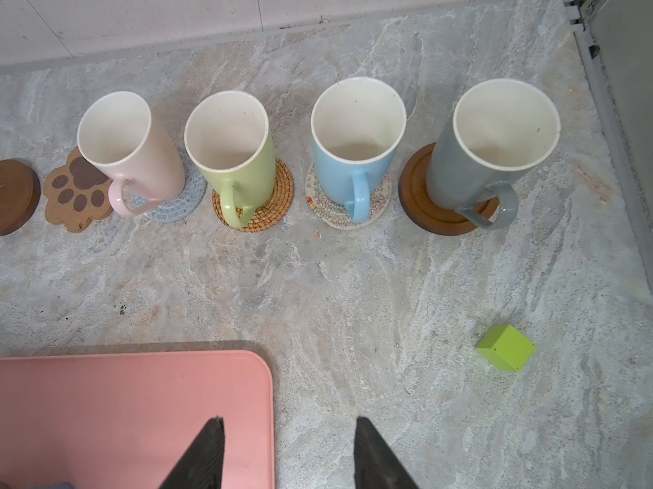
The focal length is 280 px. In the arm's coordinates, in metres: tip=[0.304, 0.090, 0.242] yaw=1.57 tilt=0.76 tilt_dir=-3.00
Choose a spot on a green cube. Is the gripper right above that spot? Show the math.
Green cube: pixel (506, 349)
Going straight down, the gripper lands at: (313, 380)
Gap right in the picture ~ 0.185 m
Gap up in the picture ~ 0.031 m
Picture right, in the arm's axes = (cos(yaw), sin(yaw)) = (cos(1.57), sin(1.57)) = (0.001, 1.000)
Picture up, in the arm's axes = (-sin(yaw), cos(yaw)) = (-1.000, 0.001)
Move = gap right * picture right + gap up * picture up = 0.185 * (0.001, 1.000) + 0.031 * (-1.000, 0.001) = (-0.031, 0.185) m
Target = tip + move = (0.304, 0.090) + (-0.031, 0.185) = (0.273, 0.275) m
Distance to move = sqrt((-0.031)**2 + 0.185**2) = 0.188 m
Lined up (within 0.02 m)? 0.188 >= 0.02, so no
